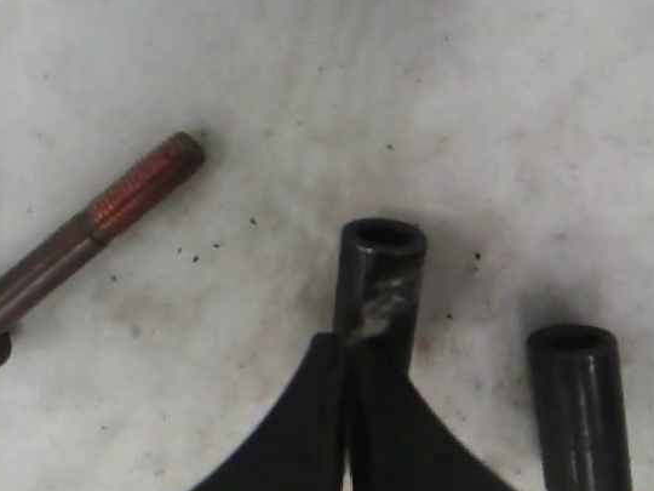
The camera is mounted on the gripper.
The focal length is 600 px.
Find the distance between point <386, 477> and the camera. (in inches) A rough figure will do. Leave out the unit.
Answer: 3
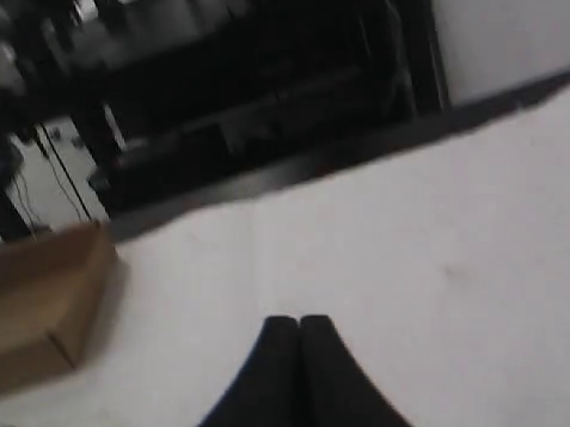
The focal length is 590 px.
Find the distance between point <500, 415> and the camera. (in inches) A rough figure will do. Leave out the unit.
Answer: 11
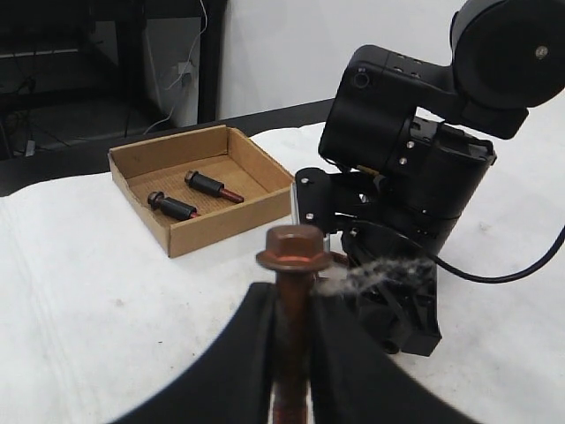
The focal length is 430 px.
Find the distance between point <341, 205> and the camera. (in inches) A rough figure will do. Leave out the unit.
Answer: 12
